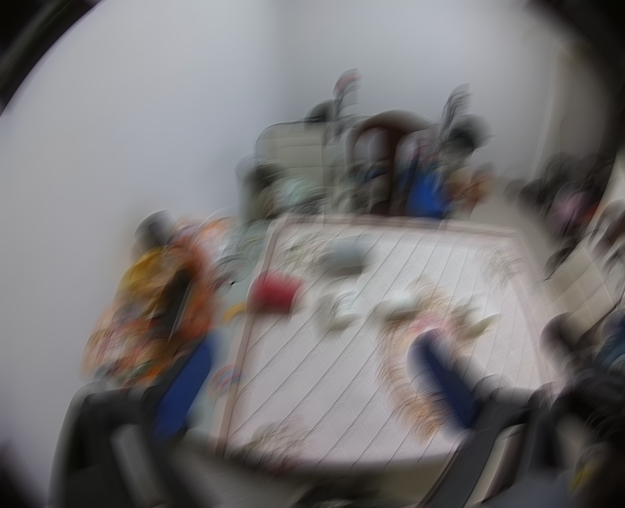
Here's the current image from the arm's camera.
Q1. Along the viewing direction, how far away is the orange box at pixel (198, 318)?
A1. Relative to the camera, the orange box at pixel (198, 318) sits at a depth of 51.0 cm.

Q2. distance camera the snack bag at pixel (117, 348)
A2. The snack bag at pixel (117, 348) appears at a camera distance of 37.7 cm.

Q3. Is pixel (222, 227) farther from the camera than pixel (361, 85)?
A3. no

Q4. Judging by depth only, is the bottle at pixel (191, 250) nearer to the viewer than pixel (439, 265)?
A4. yes

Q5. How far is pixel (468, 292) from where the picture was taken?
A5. Pixel (468, 292) lies at roughly 59.0 cm from the camera.

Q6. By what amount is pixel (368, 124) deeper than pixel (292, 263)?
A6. The range offset of pixel (368, 124) beyond pixel (292, 263) is 37.7 cm.

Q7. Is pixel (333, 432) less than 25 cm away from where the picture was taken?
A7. no

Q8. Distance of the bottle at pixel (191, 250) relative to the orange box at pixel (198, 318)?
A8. The estimated distance from the bottle at pixel (191, 250) to the orange box at pixel (198, 318) is 17.6 cm.

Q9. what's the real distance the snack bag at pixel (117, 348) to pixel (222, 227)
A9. Measured point to point, the snack bag at pixel (117, 348) and pixel (222, 227) are 51.4 cm apart.

